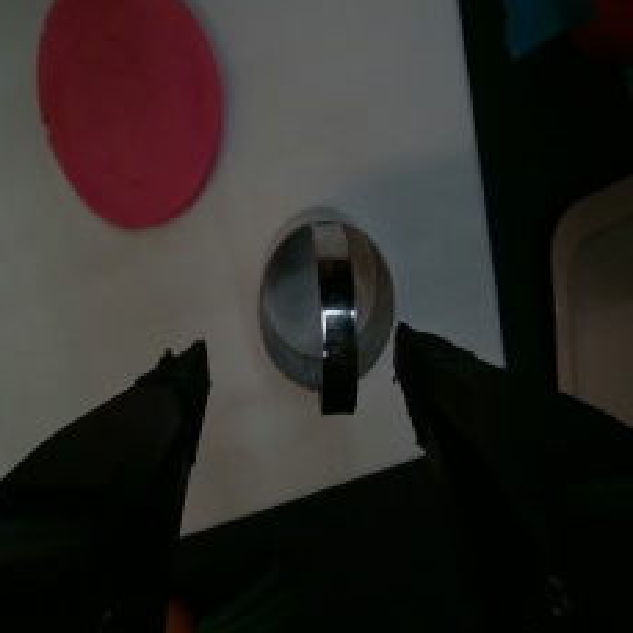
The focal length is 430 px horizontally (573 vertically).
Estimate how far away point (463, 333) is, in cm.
21.6
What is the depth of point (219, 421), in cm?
22.4
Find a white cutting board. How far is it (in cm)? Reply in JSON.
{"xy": [286, 37], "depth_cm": 18.8}
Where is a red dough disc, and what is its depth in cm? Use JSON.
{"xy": [128, 98], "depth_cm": 18.7}
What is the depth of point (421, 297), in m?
0.212
